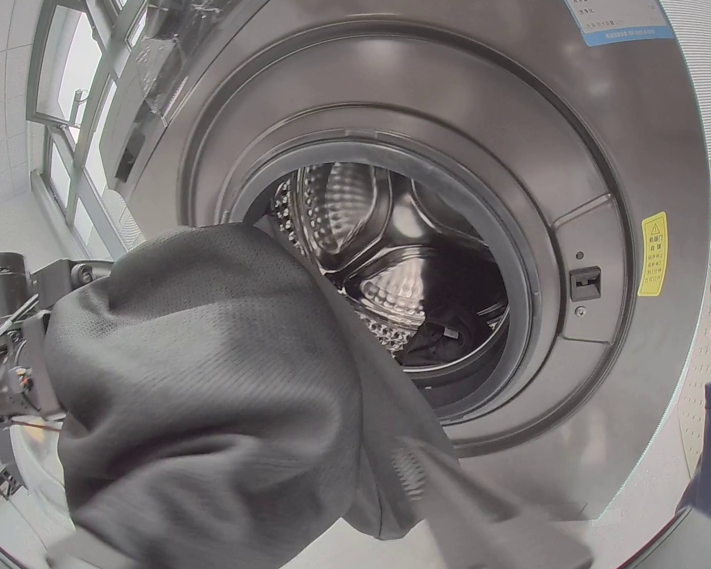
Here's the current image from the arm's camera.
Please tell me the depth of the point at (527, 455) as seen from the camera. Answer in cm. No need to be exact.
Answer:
25
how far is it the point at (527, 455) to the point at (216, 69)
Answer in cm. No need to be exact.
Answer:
48
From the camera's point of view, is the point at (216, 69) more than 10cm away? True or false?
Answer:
true
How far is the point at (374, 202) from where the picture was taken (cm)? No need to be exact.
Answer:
48
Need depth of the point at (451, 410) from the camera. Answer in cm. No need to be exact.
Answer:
26
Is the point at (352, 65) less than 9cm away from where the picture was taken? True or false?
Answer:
false
